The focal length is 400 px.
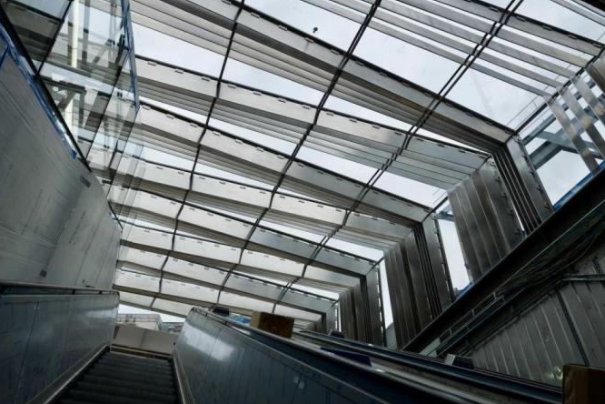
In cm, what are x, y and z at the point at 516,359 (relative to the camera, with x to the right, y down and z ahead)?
(429, 314, 810)

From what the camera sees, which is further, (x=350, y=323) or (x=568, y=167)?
(x=350, y=323)

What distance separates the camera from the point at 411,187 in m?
13.3

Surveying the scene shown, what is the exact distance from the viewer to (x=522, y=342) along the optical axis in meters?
8.05

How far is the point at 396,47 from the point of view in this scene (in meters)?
9.43

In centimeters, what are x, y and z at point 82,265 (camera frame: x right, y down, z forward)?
(-368, 104, 709)

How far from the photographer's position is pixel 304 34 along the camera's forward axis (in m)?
9.85

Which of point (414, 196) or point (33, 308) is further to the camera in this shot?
point (414, 196)

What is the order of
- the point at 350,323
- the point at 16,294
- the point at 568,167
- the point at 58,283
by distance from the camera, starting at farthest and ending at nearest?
the point at 350,323, the point at 568,167, the point at 58,283, the point at 16,294

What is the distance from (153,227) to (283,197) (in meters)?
6.50

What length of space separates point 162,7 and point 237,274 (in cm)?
1307

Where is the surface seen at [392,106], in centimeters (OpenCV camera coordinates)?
(244, -259, 1062)

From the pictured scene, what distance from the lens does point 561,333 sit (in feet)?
23.4

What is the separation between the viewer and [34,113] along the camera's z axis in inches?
165

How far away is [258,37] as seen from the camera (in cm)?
993

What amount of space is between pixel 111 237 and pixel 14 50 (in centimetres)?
570

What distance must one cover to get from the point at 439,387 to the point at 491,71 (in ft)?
25.8

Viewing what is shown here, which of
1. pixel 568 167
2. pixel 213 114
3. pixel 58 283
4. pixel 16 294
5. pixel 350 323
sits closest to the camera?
pixel 16 294

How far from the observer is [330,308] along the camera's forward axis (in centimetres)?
2113

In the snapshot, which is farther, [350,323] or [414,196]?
[350,323]

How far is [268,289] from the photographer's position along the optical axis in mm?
20690

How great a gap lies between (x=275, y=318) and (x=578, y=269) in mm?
5495

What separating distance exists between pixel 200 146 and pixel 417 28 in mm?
7892
